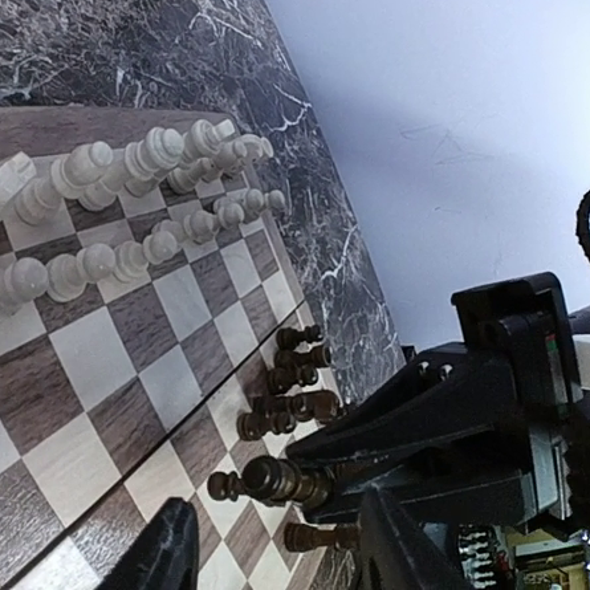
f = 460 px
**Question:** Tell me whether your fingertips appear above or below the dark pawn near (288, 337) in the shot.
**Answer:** Below.

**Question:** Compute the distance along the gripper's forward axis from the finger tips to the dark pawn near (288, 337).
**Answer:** 6.8 inches.

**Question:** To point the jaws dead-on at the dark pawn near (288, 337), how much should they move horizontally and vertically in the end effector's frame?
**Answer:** 0.3 inches right and 2.3 inches down.

